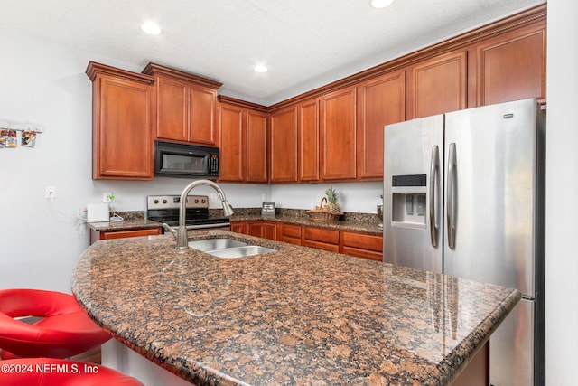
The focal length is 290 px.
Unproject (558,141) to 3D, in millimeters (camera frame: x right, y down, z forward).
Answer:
(1386, -265, 1470)

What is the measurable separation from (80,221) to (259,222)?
76.8 inches

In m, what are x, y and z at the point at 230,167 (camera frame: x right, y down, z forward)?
(-0.78, -0.34, 3.85)

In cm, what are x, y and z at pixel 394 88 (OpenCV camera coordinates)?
(102, -101, 277)

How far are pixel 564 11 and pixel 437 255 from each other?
1508 mm

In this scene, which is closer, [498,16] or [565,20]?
[565,20]

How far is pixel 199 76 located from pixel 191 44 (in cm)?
69

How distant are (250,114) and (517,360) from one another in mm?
3667

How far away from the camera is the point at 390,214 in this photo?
2326mm

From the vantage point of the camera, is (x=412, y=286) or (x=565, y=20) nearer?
(x=412, y=286)

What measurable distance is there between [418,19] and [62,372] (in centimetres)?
304

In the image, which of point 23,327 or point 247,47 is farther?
point 247,47

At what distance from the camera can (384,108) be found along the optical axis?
284 centimetres

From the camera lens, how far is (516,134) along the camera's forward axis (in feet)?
5.58

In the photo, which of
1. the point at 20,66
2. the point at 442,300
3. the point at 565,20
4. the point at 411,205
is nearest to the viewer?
the point at 442,300

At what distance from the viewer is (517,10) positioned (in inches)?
88.0

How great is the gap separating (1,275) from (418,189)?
146 inches

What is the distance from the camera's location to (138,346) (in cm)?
55

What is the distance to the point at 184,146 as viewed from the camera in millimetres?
3344

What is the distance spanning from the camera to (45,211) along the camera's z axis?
284 centimetres

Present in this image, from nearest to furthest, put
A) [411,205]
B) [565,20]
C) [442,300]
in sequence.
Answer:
[442,300], [565,20], [411,205]

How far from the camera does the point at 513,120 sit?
171 centimetres

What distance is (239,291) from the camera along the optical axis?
2.75 ft
